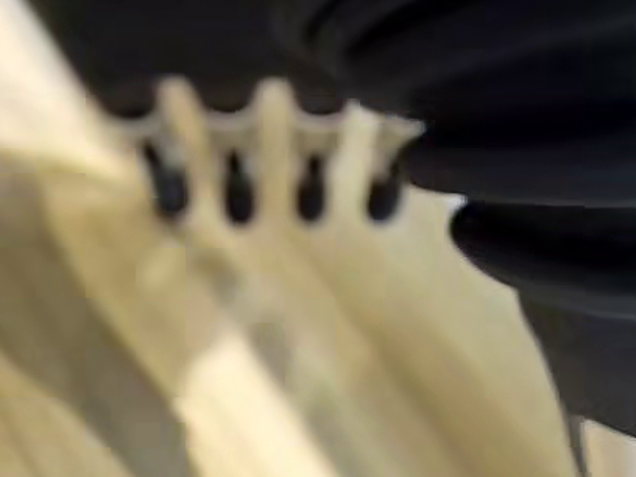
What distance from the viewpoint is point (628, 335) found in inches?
3.59

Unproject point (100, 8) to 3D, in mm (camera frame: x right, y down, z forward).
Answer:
(-37, -38, 87)

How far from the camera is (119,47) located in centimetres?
9.5

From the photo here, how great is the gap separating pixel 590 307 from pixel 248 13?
0.235 ft

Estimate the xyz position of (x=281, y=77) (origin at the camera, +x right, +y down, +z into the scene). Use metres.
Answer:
(-0.008, -0.032, 0.104)

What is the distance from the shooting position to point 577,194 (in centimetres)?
6.3

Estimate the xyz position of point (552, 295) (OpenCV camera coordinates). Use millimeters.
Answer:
(38, 9, 80)

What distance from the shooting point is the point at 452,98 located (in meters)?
0.07

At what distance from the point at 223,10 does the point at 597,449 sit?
126 mm

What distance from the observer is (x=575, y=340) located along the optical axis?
0.10 metres

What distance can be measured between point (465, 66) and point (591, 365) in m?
0.07

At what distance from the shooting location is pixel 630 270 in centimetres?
7.0

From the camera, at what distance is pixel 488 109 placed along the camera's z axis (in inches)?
2.68

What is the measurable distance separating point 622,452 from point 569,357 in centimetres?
3.1

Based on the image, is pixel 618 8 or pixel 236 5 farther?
pixel 236 5

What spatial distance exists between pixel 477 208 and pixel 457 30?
0.128 ft

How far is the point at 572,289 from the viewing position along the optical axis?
0.248ft

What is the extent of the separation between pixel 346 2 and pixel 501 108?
25mm

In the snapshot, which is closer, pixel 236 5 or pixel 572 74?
pixel 572 74

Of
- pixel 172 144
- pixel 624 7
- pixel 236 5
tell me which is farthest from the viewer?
pixel 172 144

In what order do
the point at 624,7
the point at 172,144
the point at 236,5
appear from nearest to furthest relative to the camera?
the point at 624,7 → the point at 236,5 → the point at 172,144

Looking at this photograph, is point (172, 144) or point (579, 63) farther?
point (172, 144)

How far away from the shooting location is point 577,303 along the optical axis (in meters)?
0.08
